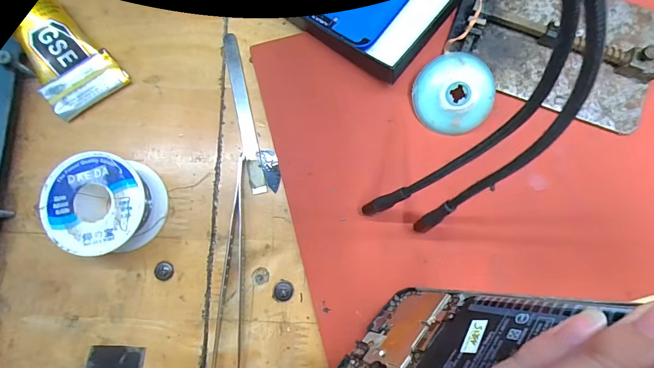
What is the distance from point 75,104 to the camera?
0.699 ft

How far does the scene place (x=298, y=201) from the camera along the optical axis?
0.676ft

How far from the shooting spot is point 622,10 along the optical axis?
8.30 inches

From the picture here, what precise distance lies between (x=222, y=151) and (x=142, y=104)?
0.193 feet

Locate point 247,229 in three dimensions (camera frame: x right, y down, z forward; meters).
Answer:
(-0.047, 0.027, 0.210)

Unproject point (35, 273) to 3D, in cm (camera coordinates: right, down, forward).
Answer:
(-17.1, 5.3, 20.8)

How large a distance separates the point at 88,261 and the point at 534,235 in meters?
0.257

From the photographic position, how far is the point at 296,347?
0.202 meters

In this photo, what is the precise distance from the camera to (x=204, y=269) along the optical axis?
20.7 cm

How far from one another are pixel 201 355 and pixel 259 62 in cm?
17.6

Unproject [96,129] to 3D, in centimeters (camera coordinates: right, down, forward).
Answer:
(-14.6, -3.4, 22.4)

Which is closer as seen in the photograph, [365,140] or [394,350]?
[394,350]

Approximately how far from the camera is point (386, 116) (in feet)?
0.683

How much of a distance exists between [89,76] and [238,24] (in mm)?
96

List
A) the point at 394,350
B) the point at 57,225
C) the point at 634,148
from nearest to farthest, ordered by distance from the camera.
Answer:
the point at 394,350 < the point at 57,225 < the point at 634,148

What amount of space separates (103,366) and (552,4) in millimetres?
339

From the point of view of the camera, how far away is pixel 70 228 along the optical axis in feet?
0.599

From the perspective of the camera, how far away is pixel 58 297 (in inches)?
8.12

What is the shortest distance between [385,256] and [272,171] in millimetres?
83

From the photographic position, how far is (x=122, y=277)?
0.206 m

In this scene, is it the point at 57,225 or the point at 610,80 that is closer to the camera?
the point at 57,225

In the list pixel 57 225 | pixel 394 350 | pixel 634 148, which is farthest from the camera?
pixel 634 148

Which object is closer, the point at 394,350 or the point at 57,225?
the point at 394,350
